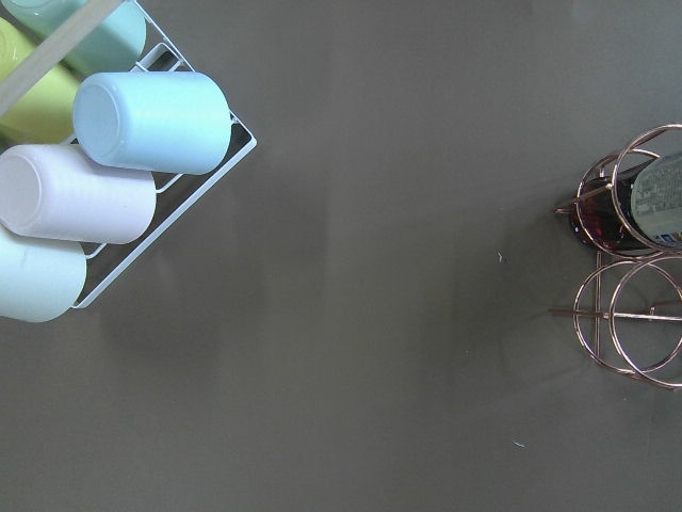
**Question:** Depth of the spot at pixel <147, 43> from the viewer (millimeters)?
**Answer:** 481 millimeters

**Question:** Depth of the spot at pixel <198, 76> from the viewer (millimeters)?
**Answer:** 362 millimeters

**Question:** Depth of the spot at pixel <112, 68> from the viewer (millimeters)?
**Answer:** 388 millimeters

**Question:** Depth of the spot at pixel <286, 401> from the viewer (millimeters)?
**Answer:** 451 millimeters

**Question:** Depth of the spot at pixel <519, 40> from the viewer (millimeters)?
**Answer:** 461 millimeters

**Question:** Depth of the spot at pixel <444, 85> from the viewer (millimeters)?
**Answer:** 462 millimeters

